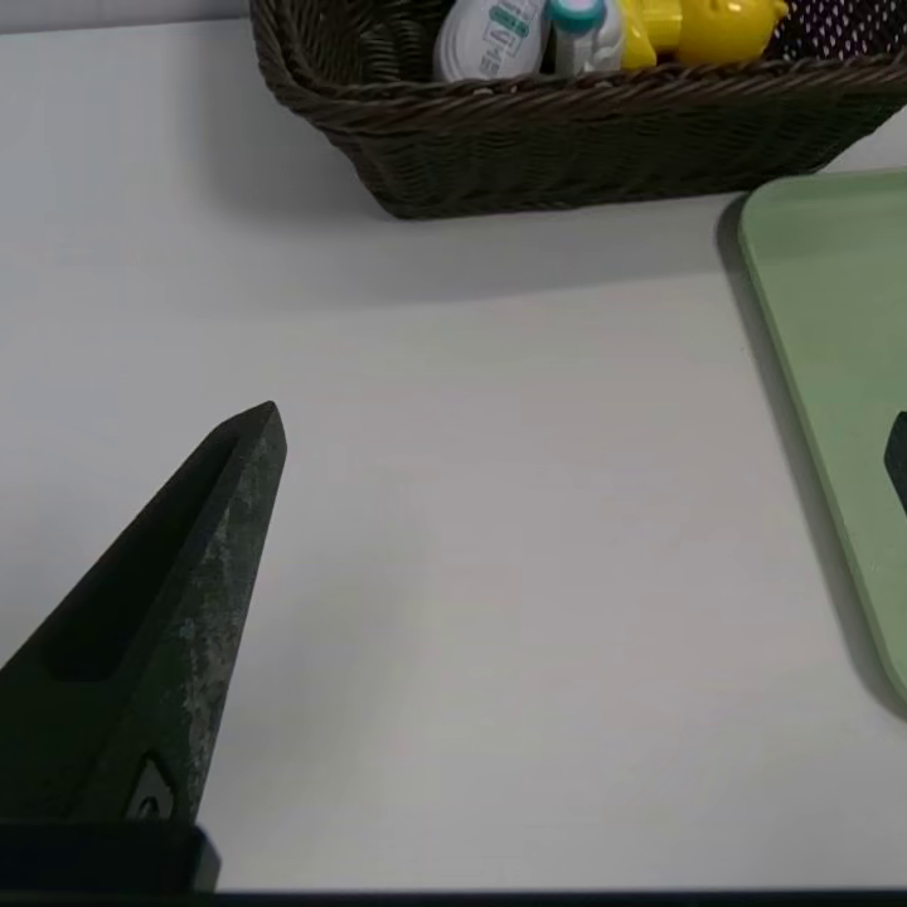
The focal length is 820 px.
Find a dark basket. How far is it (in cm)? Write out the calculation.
Position in the image: (467, 146)
Edge pixels: (290, 108), (900, 108)
Apparent span = 900 − 290 = 610 px
Physical span ≈ 25.3 cm
Depth = focal length × physical span / apparent span = 820 × 25.3 / 610 = 34.0 cm
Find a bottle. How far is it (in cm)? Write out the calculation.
Position in the image: (490, 35)
Edge pixels: (437, 40), (543, 40)
Apparent span = 543 − 437 = 106 px
Physical span ≈ 4.8 cm
Depth = focal length × physical span / apparent span = 820 × 4.8 / 106 = 37.1 cm
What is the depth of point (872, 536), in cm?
33.1
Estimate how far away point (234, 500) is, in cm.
10.0
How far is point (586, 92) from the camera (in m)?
0.303
